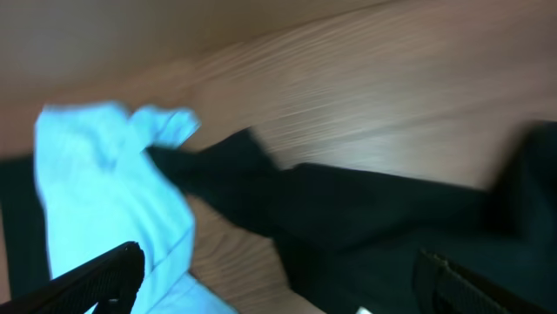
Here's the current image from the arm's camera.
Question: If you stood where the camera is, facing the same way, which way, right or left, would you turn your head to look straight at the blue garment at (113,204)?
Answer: Left.

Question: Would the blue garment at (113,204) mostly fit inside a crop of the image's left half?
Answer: Yes.

